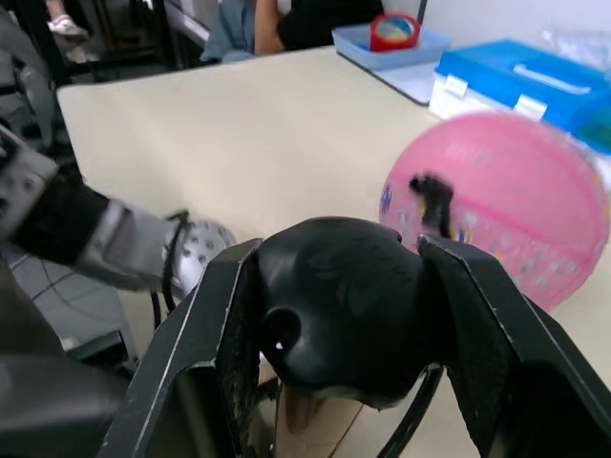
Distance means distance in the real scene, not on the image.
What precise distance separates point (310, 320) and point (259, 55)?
1.234 meters

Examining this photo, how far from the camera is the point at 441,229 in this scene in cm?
24.1

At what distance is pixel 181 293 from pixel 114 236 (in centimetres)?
6.4

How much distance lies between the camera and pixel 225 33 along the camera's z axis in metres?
1.371

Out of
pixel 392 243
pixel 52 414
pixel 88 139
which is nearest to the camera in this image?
pixel 392 243

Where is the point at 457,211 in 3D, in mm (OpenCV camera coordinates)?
(105, -12, 258)

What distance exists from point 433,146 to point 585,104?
0.340 meters

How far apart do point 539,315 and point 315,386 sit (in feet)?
0.135

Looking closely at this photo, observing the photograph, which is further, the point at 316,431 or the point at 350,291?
the point at 316,431

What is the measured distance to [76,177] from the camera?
0.263 metres

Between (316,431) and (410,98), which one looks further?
(410,98)

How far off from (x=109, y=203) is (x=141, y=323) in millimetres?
112

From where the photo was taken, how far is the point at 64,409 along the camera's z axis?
39.7cm

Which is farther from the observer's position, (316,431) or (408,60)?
(408,60)

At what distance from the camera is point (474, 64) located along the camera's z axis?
21.50 inches

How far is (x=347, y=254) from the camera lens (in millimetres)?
80

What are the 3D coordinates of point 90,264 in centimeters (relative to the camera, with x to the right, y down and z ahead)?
(-15.4, 2.6, 25.9)

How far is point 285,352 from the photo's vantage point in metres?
0.072

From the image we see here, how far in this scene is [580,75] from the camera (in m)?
0.537

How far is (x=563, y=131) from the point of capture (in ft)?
1.547

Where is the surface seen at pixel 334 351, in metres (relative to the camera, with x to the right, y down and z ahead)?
(0.005, 0.023, 0.070)

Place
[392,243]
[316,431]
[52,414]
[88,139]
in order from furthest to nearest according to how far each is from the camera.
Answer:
[88,139] → [52,414] → [316,431] → [392,243]

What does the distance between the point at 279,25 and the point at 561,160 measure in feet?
3.562
